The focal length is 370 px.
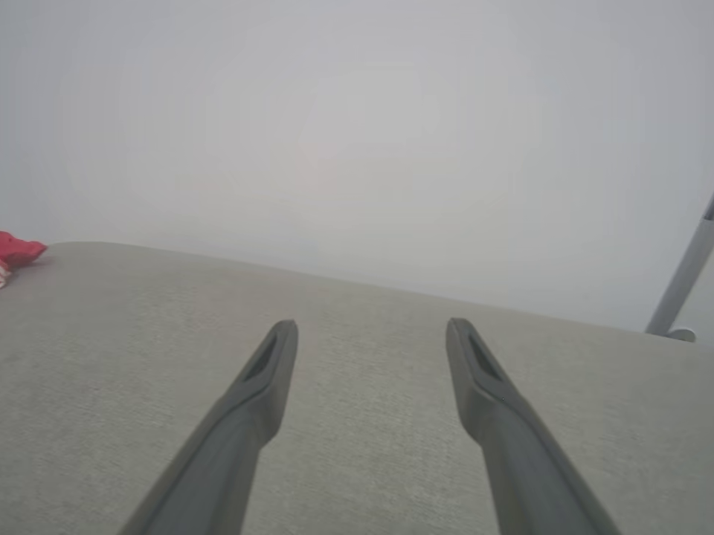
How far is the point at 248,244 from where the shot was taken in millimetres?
663

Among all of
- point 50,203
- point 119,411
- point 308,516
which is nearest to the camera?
point 308,516

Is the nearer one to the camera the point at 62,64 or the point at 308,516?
the point at 308,516

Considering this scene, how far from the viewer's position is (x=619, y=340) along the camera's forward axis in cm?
37.8

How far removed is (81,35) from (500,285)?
0.786 m

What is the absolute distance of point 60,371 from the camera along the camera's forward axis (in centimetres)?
31.5

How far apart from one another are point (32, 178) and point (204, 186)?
0.441 meters

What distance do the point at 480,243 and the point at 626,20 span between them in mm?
315

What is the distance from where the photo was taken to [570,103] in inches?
17.33

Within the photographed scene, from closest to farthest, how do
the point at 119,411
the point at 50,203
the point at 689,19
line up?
the point at 119,411 < the point at 689,19 < the point at 50,203

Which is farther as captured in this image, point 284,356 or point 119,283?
point 119,283

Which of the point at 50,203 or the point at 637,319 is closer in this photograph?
the point at 637,319

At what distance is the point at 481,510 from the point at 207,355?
0.812ft

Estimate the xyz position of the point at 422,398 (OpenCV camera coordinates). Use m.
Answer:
(0.052, 0.104, 0.290)

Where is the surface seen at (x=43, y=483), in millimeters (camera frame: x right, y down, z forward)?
(-207, 143, 234)

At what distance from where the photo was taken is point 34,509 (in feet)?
0.725

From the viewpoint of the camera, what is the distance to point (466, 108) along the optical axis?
473mm

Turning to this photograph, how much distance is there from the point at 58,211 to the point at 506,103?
89.6cm

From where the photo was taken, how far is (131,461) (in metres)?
0.247

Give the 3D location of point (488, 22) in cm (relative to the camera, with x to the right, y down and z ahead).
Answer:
(15.6, -29.3, 42.5)

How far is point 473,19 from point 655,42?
20.7 centimetres

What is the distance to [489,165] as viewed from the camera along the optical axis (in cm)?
49.9

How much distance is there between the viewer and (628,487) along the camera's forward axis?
230mm
